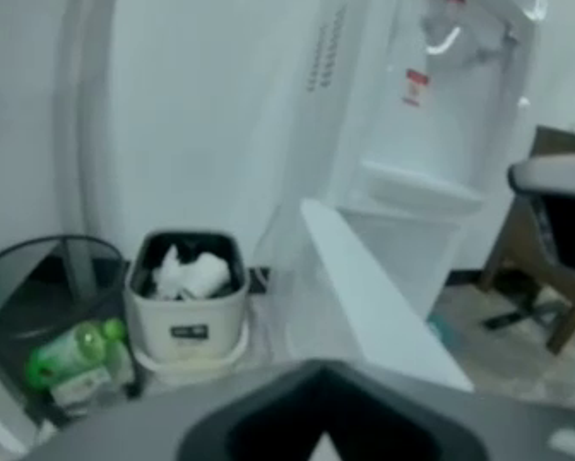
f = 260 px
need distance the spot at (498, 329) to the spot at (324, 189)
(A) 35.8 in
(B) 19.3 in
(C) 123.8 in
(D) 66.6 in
(A) 35.8 in
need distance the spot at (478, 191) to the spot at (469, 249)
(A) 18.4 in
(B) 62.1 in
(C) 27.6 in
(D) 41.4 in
(C) 27.6 in
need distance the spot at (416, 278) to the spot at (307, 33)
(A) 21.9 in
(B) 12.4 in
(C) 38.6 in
(A) 21.9 in
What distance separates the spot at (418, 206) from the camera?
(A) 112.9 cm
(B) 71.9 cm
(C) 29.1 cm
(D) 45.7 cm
(C) 29.1 cm
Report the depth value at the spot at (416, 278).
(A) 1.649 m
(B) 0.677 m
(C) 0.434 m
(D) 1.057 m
(C) 0.434 m
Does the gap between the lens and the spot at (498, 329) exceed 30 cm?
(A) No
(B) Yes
(B) Yes
